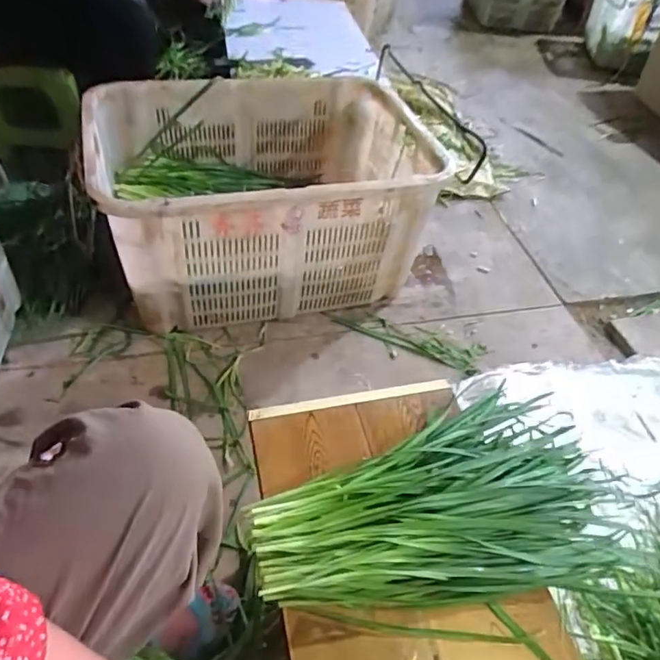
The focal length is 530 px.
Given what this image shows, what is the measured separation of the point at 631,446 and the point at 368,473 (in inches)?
28.28

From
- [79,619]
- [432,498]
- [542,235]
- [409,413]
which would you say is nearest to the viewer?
[79,619]

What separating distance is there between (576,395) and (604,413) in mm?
66

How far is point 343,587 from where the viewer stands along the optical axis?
56.5cm

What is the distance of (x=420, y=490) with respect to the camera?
63.4 cm

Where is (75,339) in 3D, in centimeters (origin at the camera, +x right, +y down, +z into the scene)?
(-53.7, 2.0, 112.4)

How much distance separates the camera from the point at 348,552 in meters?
0.569

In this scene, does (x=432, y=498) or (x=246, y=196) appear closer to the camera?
(x=432, y=498)

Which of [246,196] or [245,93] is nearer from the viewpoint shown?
[246,196]

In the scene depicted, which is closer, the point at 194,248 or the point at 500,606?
the point at 500,606

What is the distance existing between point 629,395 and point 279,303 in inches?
31.02

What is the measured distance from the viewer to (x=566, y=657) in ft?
1.861

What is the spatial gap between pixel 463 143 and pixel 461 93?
2.244 feet

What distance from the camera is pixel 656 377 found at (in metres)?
1.189

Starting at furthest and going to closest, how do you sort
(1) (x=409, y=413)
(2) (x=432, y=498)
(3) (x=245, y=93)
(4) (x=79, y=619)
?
(3) (x=245, y=93), (1) (x=409, y=413), (2) (x=432, y=498), (4) (x=79, y=619)

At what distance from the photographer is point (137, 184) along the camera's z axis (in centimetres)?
119.3

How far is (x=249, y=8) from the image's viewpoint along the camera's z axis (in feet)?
5.489

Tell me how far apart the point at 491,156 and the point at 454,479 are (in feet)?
5.093

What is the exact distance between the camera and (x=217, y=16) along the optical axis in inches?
56.89

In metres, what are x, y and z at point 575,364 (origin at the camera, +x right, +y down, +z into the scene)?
(0.545, 0.077, 1.179)

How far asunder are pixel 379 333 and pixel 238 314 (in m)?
0.330

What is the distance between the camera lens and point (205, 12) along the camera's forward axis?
1.437 metres

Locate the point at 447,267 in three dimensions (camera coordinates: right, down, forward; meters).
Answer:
(0.320, -0.170, 1.450)
